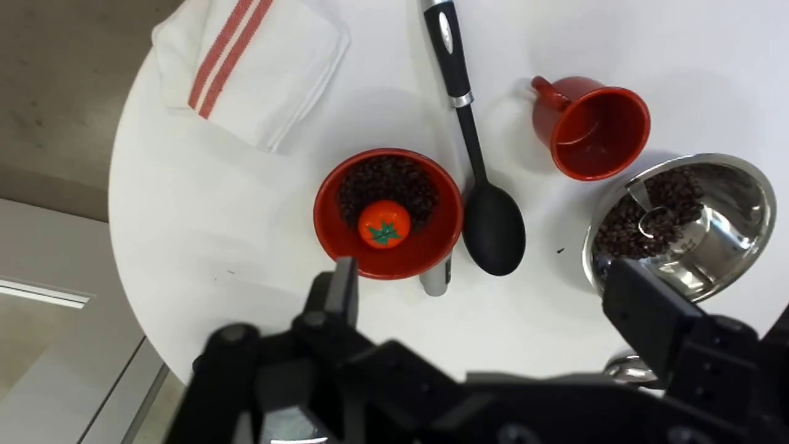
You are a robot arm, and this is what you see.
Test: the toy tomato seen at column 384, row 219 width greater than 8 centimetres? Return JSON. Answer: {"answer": false}
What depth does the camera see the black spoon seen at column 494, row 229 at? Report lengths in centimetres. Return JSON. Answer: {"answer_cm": 53.5}
